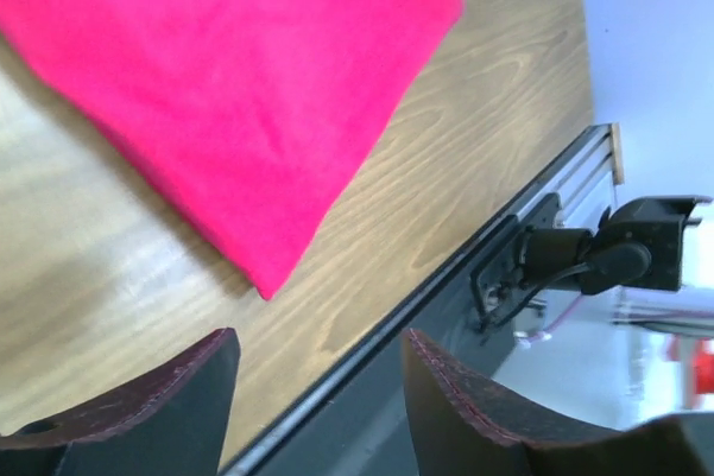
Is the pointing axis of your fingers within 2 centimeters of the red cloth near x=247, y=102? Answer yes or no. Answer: No.
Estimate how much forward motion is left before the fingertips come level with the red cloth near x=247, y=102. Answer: I'd say 13.8 centimeters.
